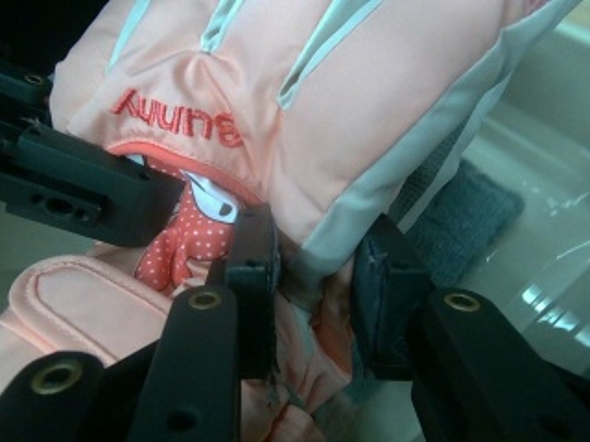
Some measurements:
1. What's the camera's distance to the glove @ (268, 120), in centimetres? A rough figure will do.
Around 9 centimetres.
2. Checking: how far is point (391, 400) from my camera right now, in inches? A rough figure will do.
Close to 6 inches.
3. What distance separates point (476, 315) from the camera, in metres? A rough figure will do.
I'd estimate 0.07 metres.
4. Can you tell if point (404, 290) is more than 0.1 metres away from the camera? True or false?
false
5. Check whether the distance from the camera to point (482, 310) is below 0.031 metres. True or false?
false
